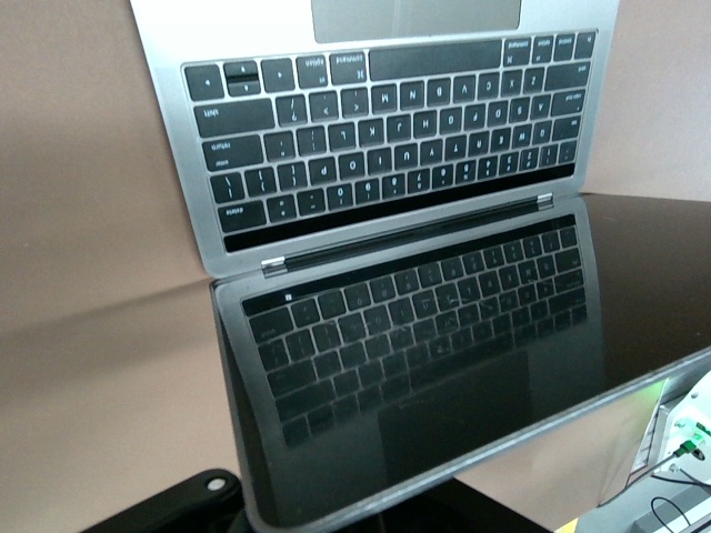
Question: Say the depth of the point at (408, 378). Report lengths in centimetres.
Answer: It's 14.6cm away.

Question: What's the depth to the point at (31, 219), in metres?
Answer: That's 0.218m.

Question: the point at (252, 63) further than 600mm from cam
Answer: No

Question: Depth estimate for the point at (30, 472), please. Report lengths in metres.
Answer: The camera is 0.278m from the point at (30, 472).

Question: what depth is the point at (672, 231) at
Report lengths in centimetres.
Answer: 24.4cm.

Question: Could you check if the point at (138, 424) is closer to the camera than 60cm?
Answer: Yes

